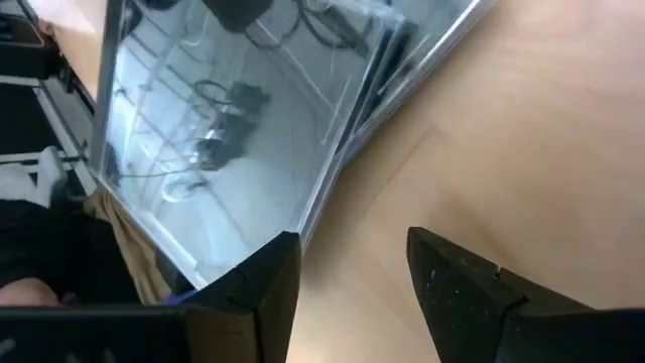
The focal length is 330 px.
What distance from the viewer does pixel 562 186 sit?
89 millimetres

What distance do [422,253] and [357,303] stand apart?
5.2 centimetres

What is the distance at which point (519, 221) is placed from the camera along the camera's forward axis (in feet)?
0.32

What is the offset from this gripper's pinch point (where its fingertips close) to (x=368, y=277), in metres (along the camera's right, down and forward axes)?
(0.007, 0.018, 0.019)

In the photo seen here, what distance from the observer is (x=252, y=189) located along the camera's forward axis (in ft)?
0.48

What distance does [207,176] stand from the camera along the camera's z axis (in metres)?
0.16

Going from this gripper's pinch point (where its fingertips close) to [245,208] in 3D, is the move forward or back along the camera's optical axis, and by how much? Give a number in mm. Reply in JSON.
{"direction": "forward", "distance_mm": 39}

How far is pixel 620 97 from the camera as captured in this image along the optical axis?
0.263 feet

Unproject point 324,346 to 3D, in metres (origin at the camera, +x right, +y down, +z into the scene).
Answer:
(0.000, 0.073, 0.147)

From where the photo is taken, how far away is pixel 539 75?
89 mm

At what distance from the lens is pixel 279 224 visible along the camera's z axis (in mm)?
140

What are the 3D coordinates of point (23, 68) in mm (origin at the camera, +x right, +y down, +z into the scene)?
(-241, -93, 259)

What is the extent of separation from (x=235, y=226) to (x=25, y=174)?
9.137ft

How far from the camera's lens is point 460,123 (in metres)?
0.10

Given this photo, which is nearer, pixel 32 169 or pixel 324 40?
pixel 324 40

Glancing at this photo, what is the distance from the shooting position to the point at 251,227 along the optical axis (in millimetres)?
147

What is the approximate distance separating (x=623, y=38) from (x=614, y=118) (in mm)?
19

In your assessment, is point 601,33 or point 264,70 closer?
point 601,33

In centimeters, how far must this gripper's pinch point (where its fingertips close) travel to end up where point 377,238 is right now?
1.8

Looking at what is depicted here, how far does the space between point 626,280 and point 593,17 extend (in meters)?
0.07

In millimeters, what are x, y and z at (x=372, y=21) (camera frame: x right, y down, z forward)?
(17, -56, 112)

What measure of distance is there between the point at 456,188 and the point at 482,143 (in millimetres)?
16

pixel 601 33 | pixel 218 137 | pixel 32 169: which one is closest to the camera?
pixel 601 33

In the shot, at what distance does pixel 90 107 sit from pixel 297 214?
0.22 meters

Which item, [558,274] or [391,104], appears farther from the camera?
[391,104]

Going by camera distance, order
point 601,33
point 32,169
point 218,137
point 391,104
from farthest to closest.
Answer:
point 32,169 → point 218,137 → point 391,104 → point 601,33

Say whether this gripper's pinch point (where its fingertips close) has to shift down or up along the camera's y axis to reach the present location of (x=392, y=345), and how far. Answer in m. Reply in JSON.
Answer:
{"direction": "down", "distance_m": 0.044}
